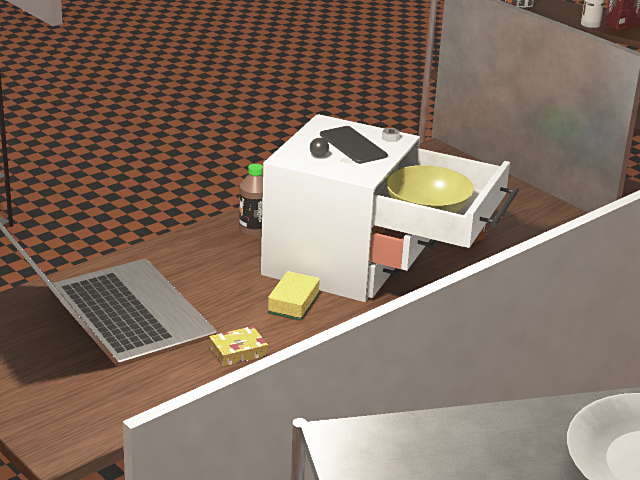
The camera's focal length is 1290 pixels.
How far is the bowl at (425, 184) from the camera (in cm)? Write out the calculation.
True span ≈ 16.8 cm
Endpoints: (388, 176), (471, 195)
Span in the image = √((471 - 388)² + (195 - 176)²) = 85 px
Distance = focal length · true span / span in the image = 1290 · 16.8 / 85 = 255.0 cm
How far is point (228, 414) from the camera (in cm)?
185.7
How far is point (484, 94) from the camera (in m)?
3.09
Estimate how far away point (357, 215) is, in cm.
248.9
